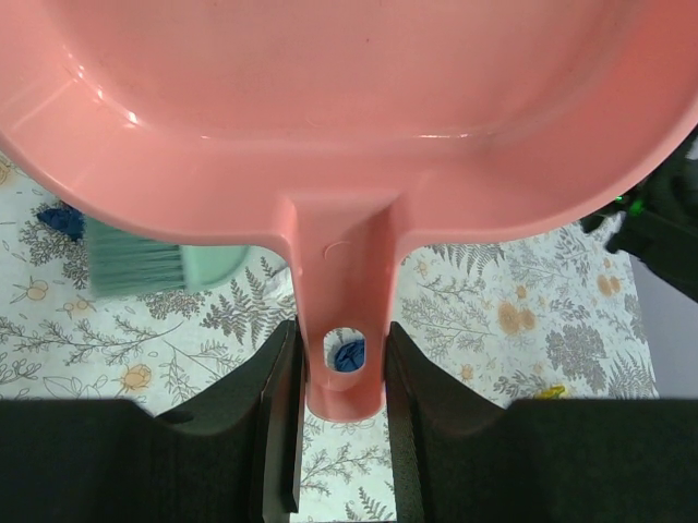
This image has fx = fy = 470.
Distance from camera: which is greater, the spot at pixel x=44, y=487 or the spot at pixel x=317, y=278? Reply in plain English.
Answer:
Of the two, the spot at pixel x=44, y=487 and the spot at pixel x=317, y=278, the farther is the spot at pixel x=317, y=278.
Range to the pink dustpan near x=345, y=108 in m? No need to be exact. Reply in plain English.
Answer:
In camera coordinates, the pink dustpan near x=345, y=108 has a depth of 0.12 meters.
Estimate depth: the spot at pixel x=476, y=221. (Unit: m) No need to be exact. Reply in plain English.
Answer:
From where the picture was taken, the spot at pixel x=476, y=221 is about 0.11 meters away.
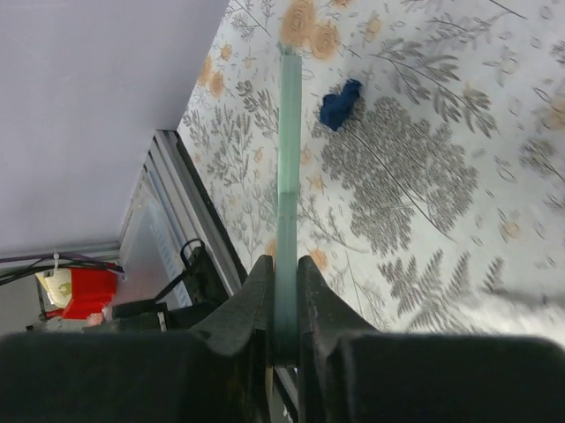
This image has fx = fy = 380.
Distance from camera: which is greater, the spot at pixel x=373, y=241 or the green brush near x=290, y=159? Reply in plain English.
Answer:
Of the two, the spot at pixel x=373, y=241 and the green brush near x=290, y=159, the farther is the spot at pixel x=373, y=241.
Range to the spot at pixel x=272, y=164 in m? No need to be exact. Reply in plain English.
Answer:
In camera coordinates, the spot at pixel x=272, y=164 has a depth of 0.38 meters.
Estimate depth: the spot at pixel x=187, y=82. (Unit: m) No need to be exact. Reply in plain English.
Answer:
From where the picture was taken, the spot at pixel x=187, y=82 is about 0.54 meters away.
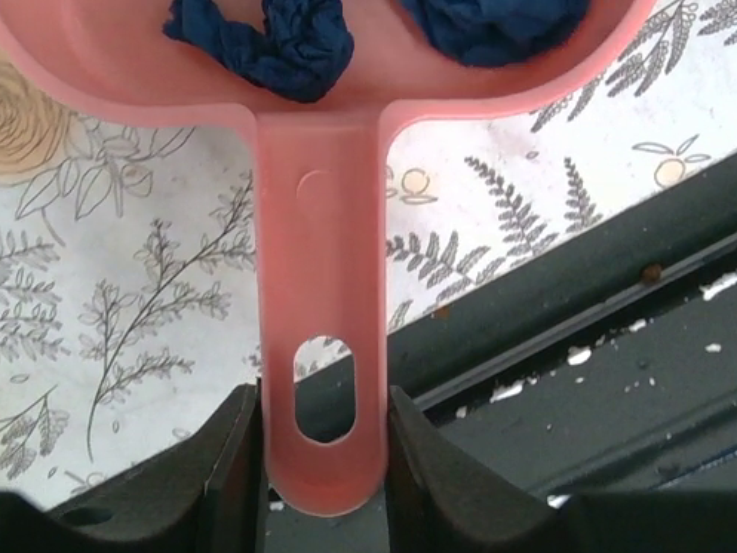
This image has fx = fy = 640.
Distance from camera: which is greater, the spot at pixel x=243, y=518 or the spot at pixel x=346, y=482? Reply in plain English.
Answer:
Of the two, the spot at pixel x=243, y=518 and the spot at pixel x=346, y=482, the farther is the spot at pixel x=346, y=482.
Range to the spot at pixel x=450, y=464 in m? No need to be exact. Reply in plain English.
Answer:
In camera coordinates, the spot at pixel x=450, y=464 has a depth of 0.09 meters.
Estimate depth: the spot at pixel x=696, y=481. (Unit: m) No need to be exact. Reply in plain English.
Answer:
From where the picture was taken, the spot at pixel x=696, y=481 is about 0.22 meters away.
